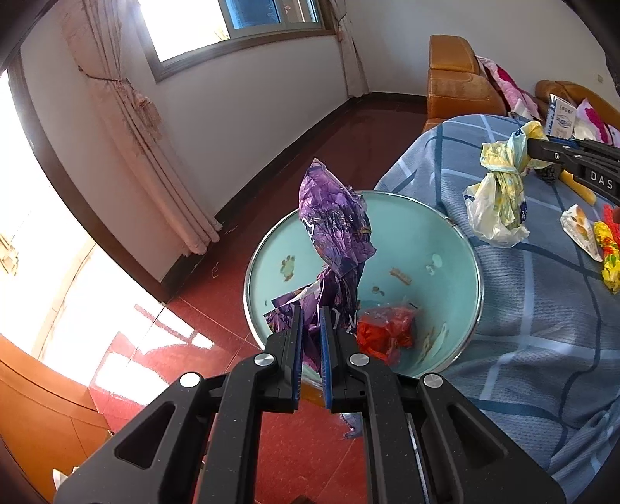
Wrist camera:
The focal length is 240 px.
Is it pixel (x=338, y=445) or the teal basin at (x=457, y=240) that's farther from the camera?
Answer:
pixel (x=338, y=445)
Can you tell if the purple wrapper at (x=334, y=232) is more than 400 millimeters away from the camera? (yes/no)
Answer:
no
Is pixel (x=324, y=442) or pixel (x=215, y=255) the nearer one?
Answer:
pixel (x=324, y=442)
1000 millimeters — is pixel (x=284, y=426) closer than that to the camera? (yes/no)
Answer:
yes
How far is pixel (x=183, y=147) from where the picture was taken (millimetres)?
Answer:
901
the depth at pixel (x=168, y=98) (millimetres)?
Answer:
731
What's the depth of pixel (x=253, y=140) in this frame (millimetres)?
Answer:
1274
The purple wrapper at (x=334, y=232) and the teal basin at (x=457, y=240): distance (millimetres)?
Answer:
145
